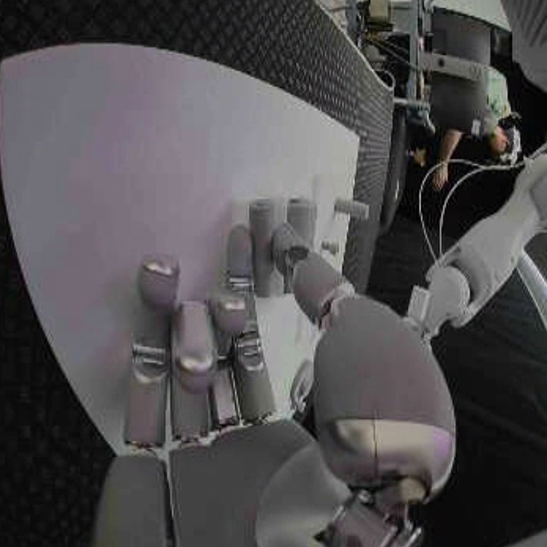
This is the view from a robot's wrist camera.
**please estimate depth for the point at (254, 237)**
14 cm

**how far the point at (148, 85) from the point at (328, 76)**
20 cm

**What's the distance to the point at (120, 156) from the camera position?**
7 cm

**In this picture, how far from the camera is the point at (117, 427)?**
9 cm

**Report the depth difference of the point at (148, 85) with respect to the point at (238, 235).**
-6 cm

